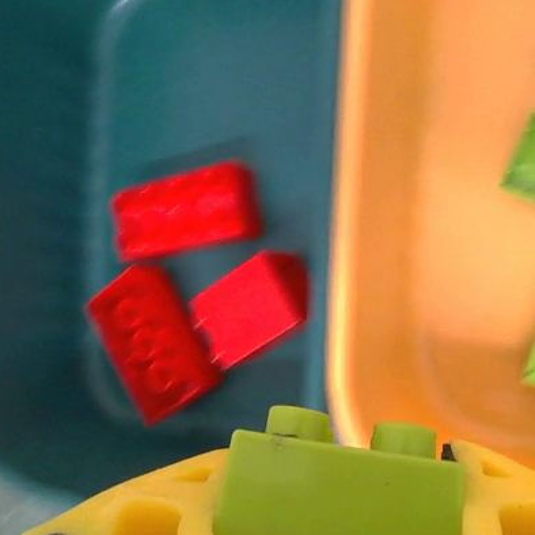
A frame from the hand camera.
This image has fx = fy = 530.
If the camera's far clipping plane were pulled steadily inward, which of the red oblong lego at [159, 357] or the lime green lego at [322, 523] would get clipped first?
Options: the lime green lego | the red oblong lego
the red oblong lego

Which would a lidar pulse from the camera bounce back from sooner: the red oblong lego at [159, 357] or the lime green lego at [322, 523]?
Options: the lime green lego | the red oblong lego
the lime green lego

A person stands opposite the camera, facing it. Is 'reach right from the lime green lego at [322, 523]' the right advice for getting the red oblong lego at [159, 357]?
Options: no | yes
yes

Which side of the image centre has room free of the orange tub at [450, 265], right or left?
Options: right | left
left

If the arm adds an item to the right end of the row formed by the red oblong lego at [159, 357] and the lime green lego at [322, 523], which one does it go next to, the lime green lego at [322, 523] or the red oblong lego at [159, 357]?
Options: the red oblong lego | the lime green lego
the lime green lego

